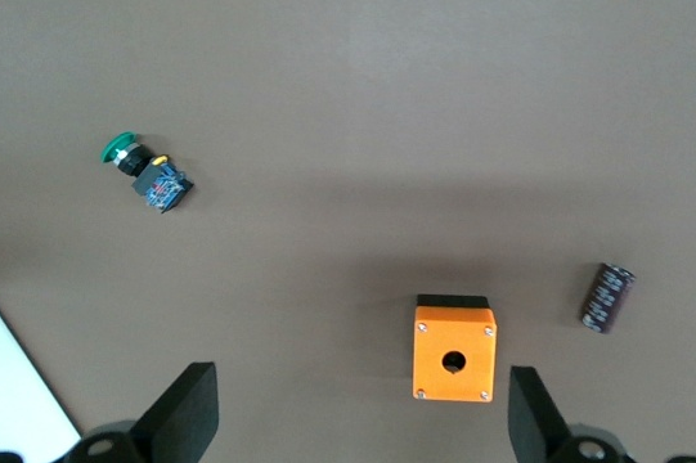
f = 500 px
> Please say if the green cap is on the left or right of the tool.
left
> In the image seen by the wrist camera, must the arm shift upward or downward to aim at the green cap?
up
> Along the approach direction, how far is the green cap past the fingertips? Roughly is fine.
roughly 0.32 m
